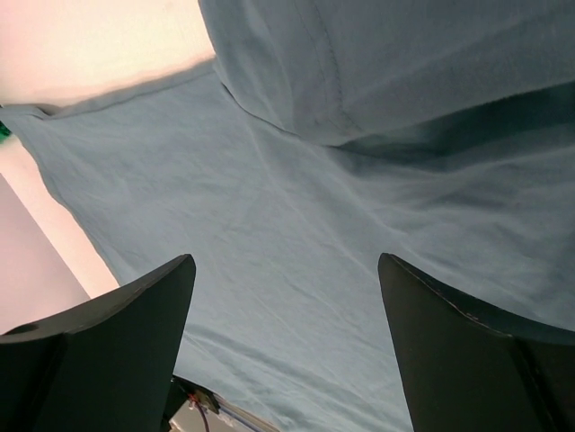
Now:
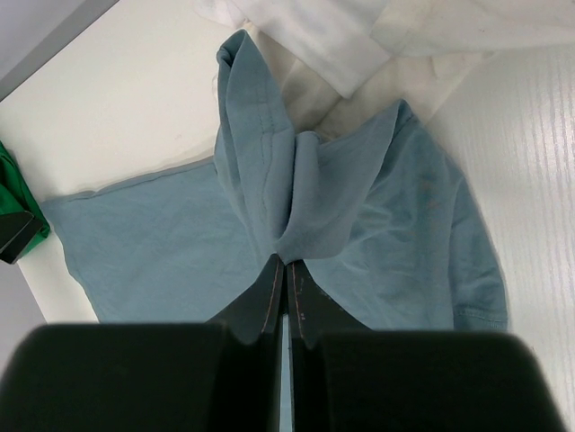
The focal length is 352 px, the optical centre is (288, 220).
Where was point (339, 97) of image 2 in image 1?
out of view
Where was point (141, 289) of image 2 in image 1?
[132, 226]
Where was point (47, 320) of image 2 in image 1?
[41, 234]
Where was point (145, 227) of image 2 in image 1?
[125, 157]
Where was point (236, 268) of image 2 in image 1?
[247, 227]
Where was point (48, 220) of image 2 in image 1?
[10, 128]
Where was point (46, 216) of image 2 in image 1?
[7, 126]
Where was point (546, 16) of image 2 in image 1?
out of view
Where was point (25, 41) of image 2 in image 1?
out of view
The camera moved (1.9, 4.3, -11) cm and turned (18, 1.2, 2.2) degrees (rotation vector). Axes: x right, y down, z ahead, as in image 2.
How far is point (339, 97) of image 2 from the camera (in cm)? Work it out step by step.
In image 1: out of view, so can't triangulate
Estimated depth: about 25.6 cm
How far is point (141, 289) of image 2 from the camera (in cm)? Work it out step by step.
In image 1: (132, 226)
Lens distortion: small
Corrected for the turn = (132, 226) rotated by (-18, -1.2, -2.2) degrees = (116, 348)
Parallax in y = 348 - 289 = 59 px
Pixels from centre = 348 - 220 = 128 px
Depth = (focal length * move down - pixels from centre * move ahead) / parallax = (352 * 4.3 - 128 * (-11)) / 59 = (1513.6 - (-1408)) / 59 = 2921.6 / 59 = 49.5 cm
